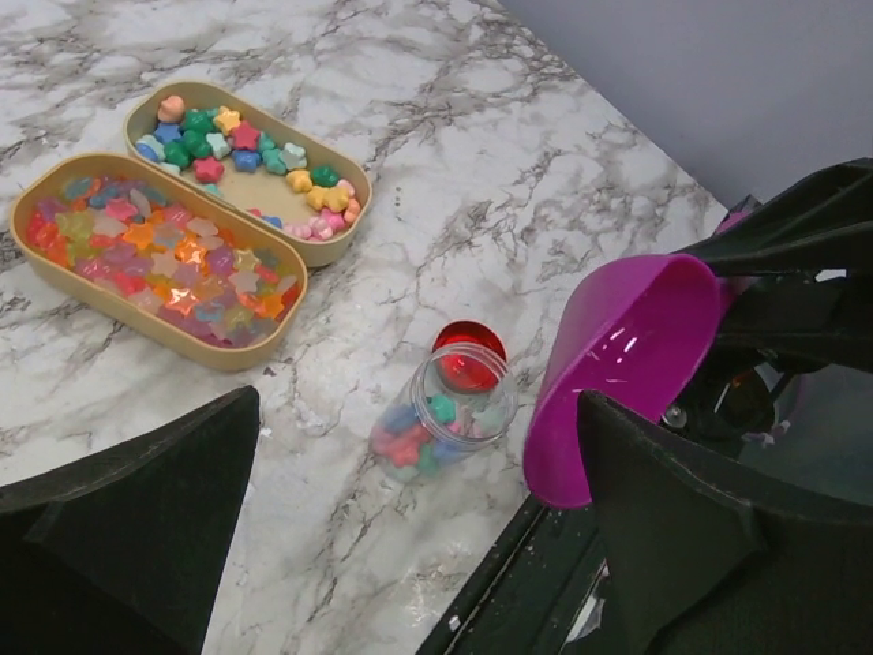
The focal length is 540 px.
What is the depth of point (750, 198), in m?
0.721
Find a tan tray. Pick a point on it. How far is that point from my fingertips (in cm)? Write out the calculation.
Where the fingertips would meet: at (416, 402), depth ≈ 14.9 cm
Tan tray: at (96, 164), depth ≈ 38.1 cm
Ahead = object depth - fingertip depth = 38.1 - 14.9 = 23.2 cm
Right of the fingertips ≈ -24.2 cm
Down from the fingertips ≈ -14.1 cm
Total distance = sqrt(ahead^2 + right^2 + down^2) = sqrt(23.2^2 + (-24.2)^2 + (-14.1)^2) = 36.4 cm
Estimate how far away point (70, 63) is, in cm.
45.3
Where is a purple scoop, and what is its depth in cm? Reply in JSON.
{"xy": [641, 319], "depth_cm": 21.7}
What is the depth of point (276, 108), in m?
0.511
